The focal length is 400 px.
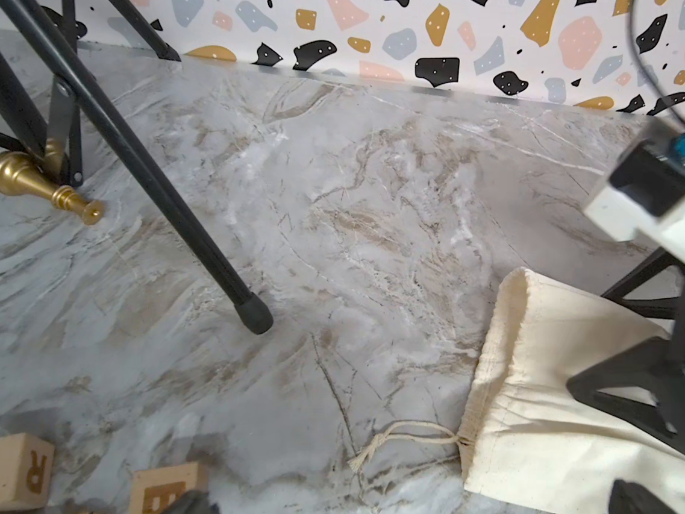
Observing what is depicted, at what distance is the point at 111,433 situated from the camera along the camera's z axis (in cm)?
25.6

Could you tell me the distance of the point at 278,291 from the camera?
0.31 meters

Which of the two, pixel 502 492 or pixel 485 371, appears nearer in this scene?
pixel 502 492

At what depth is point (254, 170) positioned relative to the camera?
376mm

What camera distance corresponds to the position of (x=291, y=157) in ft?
1.27

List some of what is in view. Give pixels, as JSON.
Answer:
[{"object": "cord", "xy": [379, 440]}]

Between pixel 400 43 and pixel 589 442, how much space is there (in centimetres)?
41.5

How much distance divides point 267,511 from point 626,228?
0.24 m

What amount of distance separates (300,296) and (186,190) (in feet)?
0.43

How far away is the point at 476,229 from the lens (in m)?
0.36

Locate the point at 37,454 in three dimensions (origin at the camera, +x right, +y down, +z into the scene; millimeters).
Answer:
(-153, 96, 235)

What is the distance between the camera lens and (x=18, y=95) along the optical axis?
298mm

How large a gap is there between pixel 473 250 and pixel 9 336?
1.063ft

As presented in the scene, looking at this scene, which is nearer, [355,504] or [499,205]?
[355,504]

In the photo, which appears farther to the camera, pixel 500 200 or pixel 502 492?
pixel 500 200

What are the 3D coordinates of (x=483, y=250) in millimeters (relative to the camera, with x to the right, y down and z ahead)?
(127, -5, 345)

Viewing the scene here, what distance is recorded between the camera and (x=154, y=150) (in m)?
0.38

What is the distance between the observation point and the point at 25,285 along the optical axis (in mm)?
305
